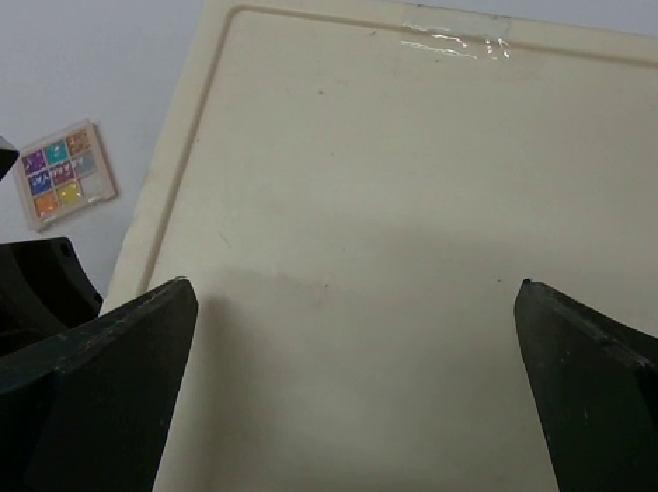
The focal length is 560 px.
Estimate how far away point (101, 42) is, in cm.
47.0
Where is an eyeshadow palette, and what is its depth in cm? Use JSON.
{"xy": [62, 171], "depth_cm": 43.6}
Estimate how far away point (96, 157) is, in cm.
43.7
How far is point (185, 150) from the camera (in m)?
0.171
